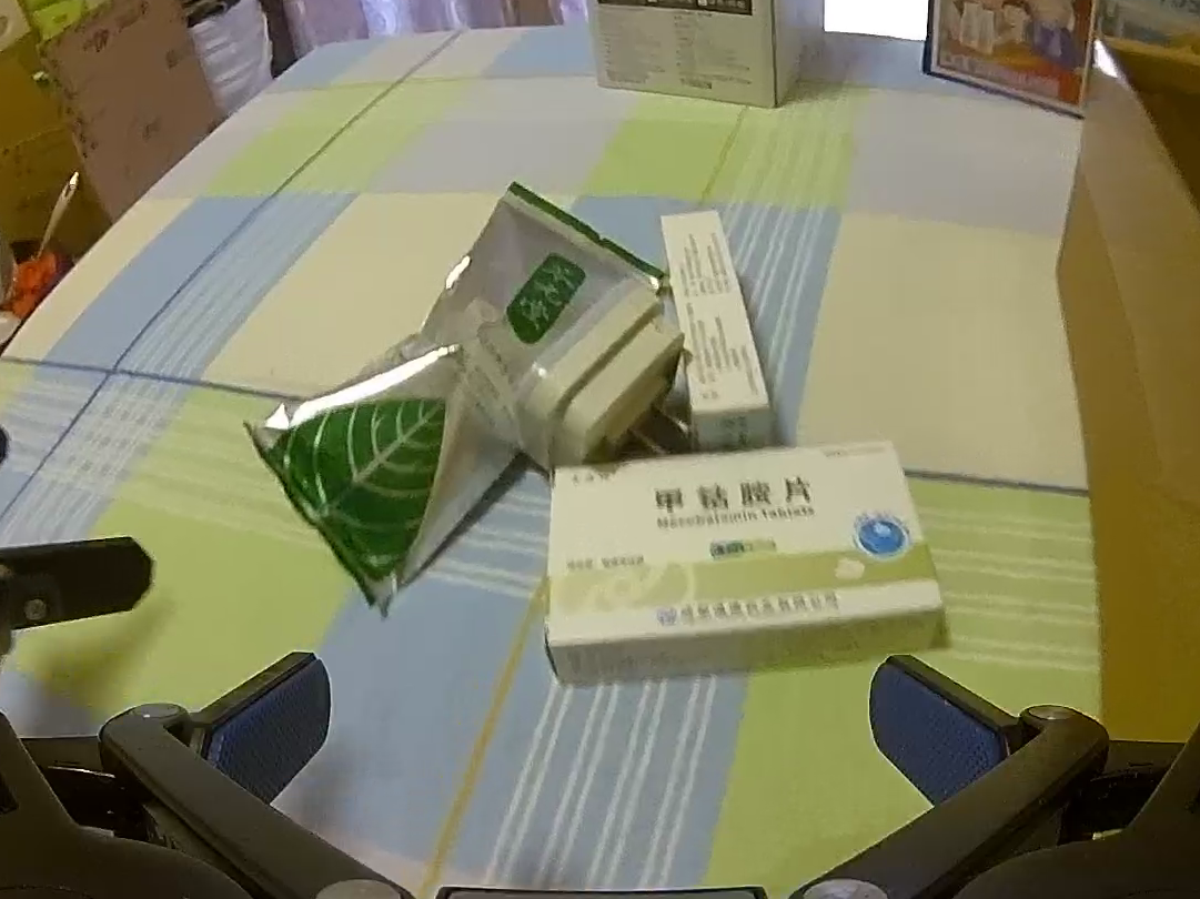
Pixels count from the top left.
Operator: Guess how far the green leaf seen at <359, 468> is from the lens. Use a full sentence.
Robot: The green leaf seen at <359, 468> sits 0.289 metres from the camera.
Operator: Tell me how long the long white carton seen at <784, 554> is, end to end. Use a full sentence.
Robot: Measured end to end, the long white carton seen at <784, 554> is approximately 0.118 metres.
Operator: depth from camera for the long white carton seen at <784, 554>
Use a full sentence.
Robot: Measured from the camera, the long white carton seen at <784, 554> is 0.251 metres away.
